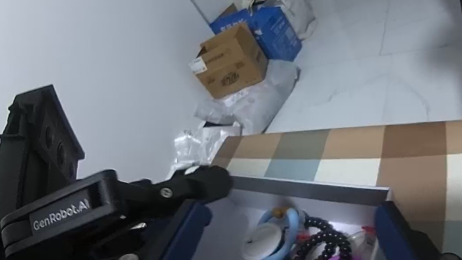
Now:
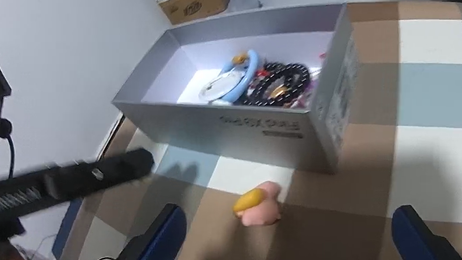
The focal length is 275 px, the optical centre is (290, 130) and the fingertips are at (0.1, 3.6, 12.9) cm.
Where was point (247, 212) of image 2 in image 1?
out of view
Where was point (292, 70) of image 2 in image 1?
[333, 240]
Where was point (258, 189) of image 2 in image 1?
out of view
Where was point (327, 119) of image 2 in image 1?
out of view
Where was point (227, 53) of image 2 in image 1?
[267, 203]
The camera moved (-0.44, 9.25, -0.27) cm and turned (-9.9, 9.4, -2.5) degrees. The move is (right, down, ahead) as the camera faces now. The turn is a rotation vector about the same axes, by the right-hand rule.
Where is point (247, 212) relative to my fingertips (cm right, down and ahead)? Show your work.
In image 1: out of view, so can't triangulate
Estimated depth ≈ 14.5 cm
Right of the camera ≈ -2.3 cm
Down from the camera ≈ 4.5 cm
Offset = (right, down, depth) − fingertips = (-2.3, 4.5, 14.5) − (0.1, 3.6, 12.9) = (-2.4, 0.9, 1.6) cm
Would closing now pinch that exact spot? maybe
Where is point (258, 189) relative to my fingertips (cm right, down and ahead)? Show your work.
In image 1: out of view, so can't triangulate
Estimated depth ≈ 14.7 cm
Right of the camera = (x − centre x) × depth / focal length = (258 − 290) × 14.7 / 275 = -1.7 cm
Down from the camera = (y − centre y) × depth / focal length = (189 − 130) × 14.7 / 275 = 3.2 cm
Offset = (right, down, depth) − fingertips = (-1.7, 3.2, 14.7) − (0.1, 3.6, 12.9) = (-1.8, -0.4, 1.8) cm
Would closing now pinch that exact spot? no
